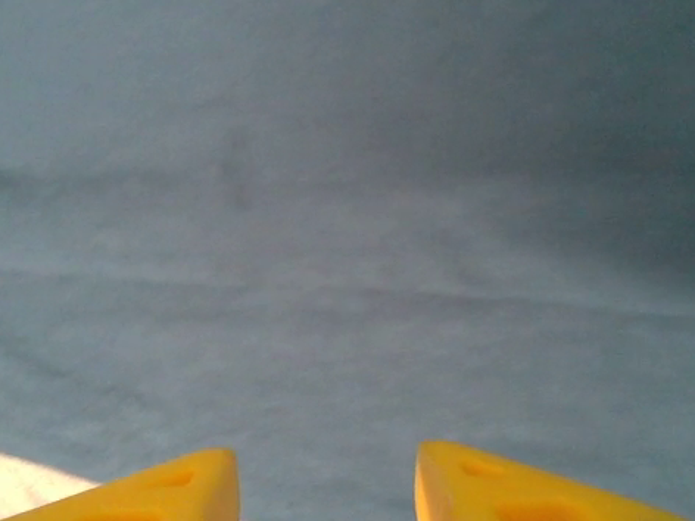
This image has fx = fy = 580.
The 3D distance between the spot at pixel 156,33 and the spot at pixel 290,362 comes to 0.111 meters.
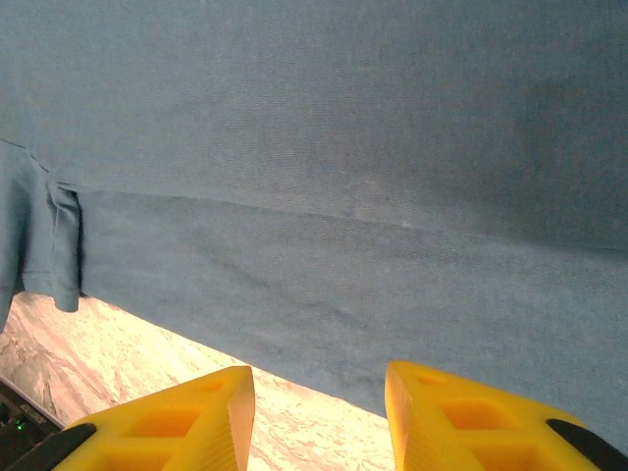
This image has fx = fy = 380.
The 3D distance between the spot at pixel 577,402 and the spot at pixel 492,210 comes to 0.073 meters.
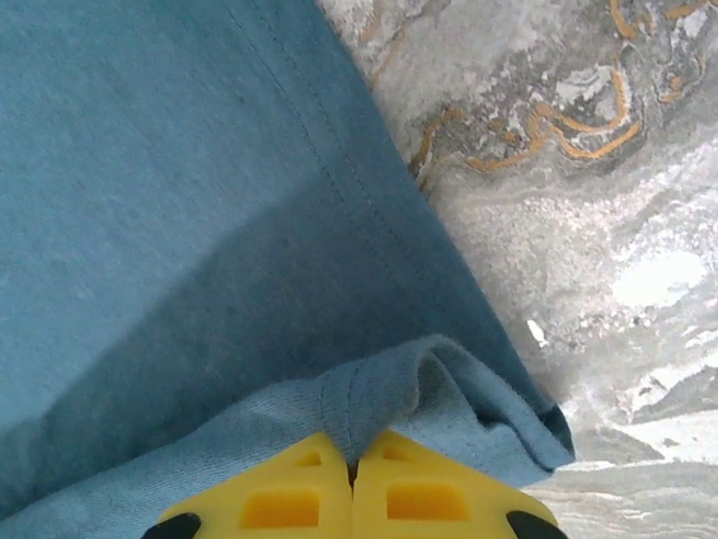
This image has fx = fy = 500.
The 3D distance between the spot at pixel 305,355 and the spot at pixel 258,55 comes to 0.083 meters.
